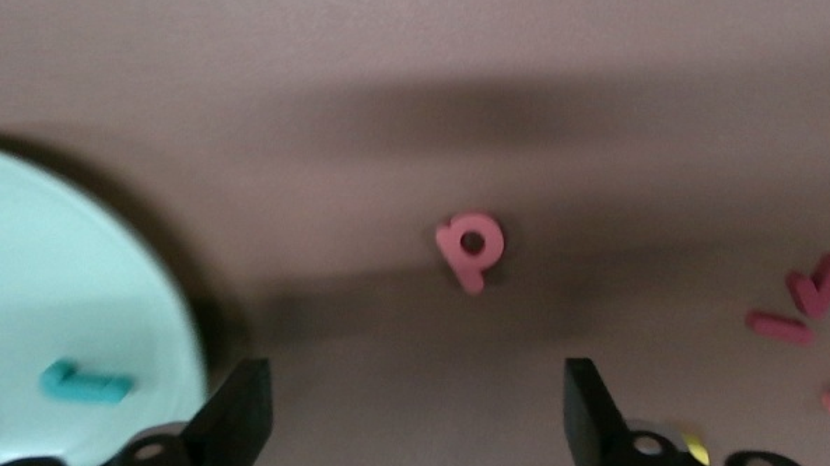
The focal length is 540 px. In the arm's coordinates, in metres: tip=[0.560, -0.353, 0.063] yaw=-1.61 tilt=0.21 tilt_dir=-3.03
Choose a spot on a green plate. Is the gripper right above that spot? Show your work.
Green plate: pixel (70, 288)
Where the gripper would land: (422, 264)
Gap right in the picture ~ -0.146 m
Gap up in the picture ~ -0.003 m
Picture right, in the arm's axes = (cos(yaw), sin(yaw)) = (cos(-1.61), sin(-1.61)) = (-0.039, -0.999)
Picture up, in the arm's axes = (-sin(yaw), cos(yaw)) = (0.999, -0.039)
Move = gap right * picture right + gap up * picture up = -0.146 * (-0.039, -0.999) + (-0.003) * (0.999, -0.039) = (0.003, 0.146) m
New position = tip + move = (0.560, -0.353) + (0.003, 0.146) = (0.563, -0.207) m
Distance to move = sqrt(0.003**2 + 0.146**2) = 0.146 m
Lined up (within 0.02 m)? 0.146 >= 0.02, so no
